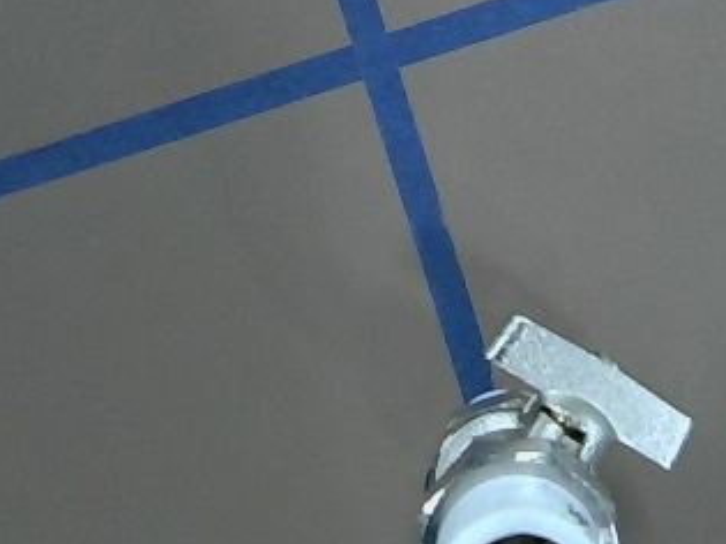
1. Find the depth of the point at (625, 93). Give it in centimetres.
27.6 cm
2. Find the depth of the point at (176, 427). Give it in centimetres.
30.4 cm
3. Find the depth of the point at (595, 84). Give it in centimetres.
27.7 cm
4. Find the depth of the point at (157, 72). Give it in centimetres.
29.1 cm
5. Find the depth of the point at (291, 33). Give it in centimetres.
28.5 cm
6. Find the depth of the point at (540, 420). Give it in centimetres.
24.9 cm
